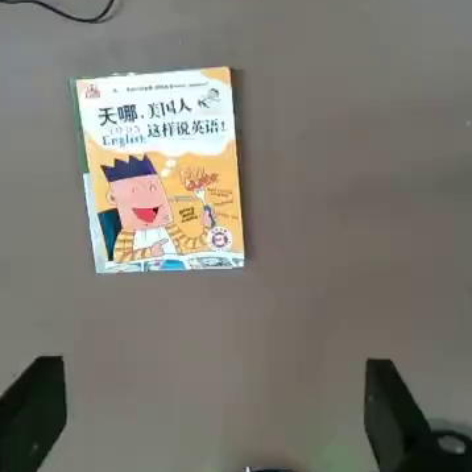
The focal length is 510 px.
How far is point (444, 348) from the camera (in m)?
0.670
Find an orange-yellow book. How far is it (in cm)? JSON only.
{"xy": [161, 170], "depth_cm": 59.3}
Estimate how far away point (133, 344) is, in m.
0.680
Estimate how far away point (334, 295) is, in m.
0.656
